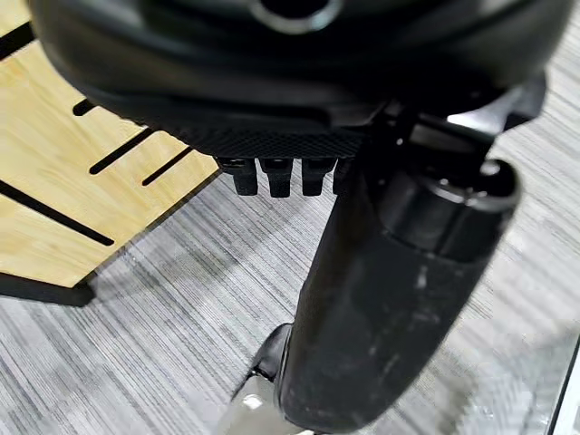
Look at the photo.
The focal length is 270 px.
Query: Depth to the point at (130, 236), please.
Result: 22.6 in
Query: Kindly provide the distance between the point at (36, 292) and the point at (43, 420).
Result: 10.3 in
Query: Based on this photo, what's the distance between the point at (169, 226) and the point at (101, 315)?
Result: 9.1 in
Query: Is the point at (217, 154) or the point at (169, 226) the nearer one?
Result: the point at (217, 154)
Query: Would the point at (299, 241) be more than 60 in from the camera in this shot? True or false?
Result: false
Query: Let me check the distance from the point at (299, 241) to the point at (217, 154).
Result: 22.9 in
Query: Say which is nearer to the lens: the point at (36, 292) or the point at (101, 315).
Result: the point at (36, 292)
